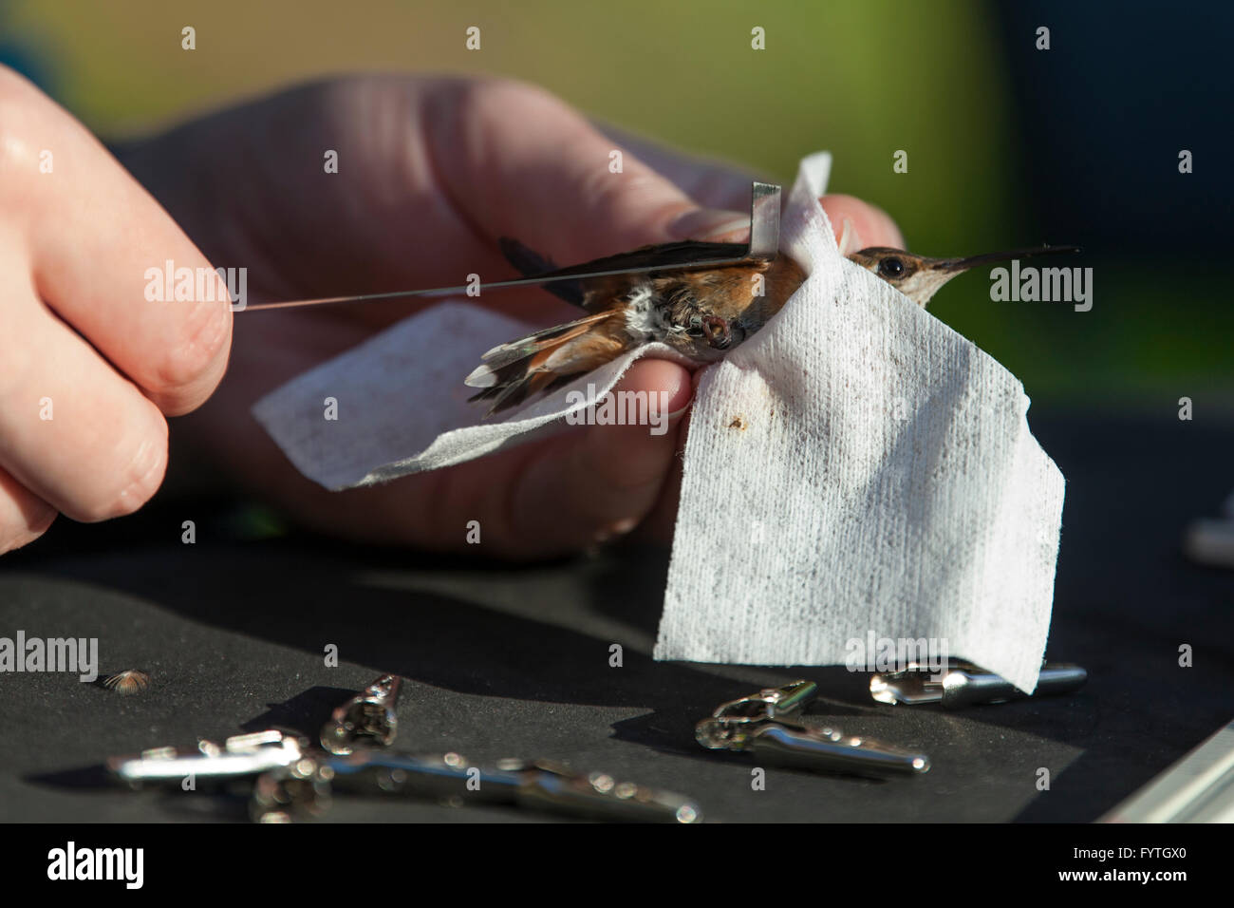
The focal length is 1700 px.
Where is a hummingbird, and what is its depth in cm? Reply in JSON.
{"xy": [677, 307], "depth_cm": 23.8}
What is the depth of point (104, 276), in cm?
22.4
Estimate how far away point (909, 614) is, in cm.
20.8
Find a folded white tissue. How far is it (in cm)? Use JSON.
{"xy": [772, 468], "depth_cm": 22.2}
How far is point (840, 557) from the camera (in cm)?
21.6
